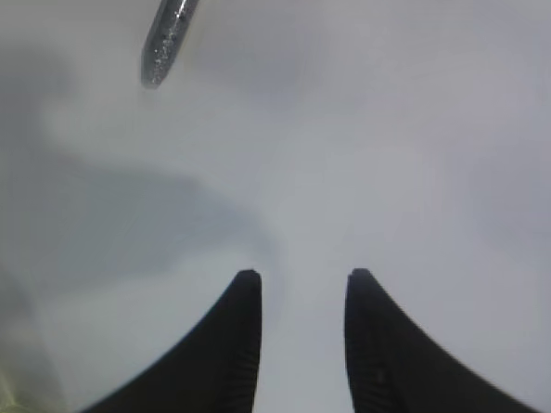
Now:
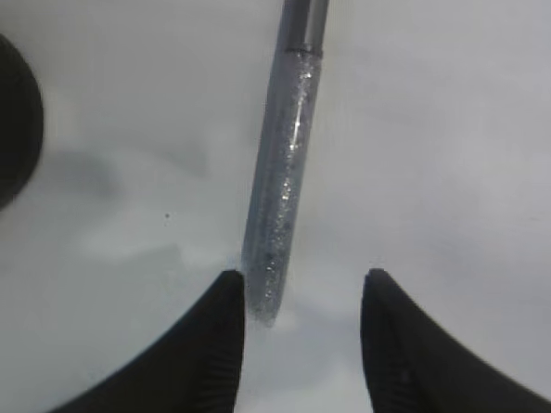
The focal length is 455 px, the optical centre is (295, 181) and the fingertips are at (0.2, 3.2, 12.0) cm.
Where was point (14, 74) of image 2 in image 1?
out of view
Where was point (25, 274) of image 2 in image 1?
out of view
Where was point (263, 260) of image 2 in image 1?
[158, 40]
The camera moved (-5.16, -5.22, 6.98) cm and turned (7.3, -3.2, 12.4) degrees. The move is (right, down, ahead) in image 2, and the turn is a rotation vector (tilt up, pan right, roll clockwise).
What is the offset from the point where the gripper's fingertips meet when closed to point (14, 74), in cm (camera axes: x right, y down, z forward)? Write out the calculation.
In image 1: out of view, so can't triangulate
Depth by eye ≈ 15.2 cm
Right of the camera = (x - centre x) × depth / focal length = (14 - 295) × 15.2 / 455 = -9.4 cm
Down from the camera = (y - centre y) × depth / focal length = (74 - 181) × 15.2 / 455 = -3.6 cm
From the fingertips = (right, down, depth) - fingertips = (-9.4, -3.6, 15.2) - (0.2, 3.2, 12.0) = (-9.6, -6.8, 3.2) cm
Is that point where the fingertips would close? no
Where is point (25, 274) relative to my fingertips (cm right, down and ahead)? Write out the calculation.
In image 1: out of view, so can't triangulate
Depth by eye ≈ 17.4 cm
Right of the camera = (x - centre x) × depth / focal length = (25 - 295) × 17.4 / 455 = -10.3 cm
Down from the camera = (y - centre y) × depth / focal length = (274 - 181) × 17.4 / 455 = 3.6 cm
From the fingertips = (right, down, depth) - fingertips = (-10.3, 3.6, 17.4) - (0.2, 3.2, 12.0) = (-10.5, 0.4, 5.4) cm
Is that point where the fingertips would close? no
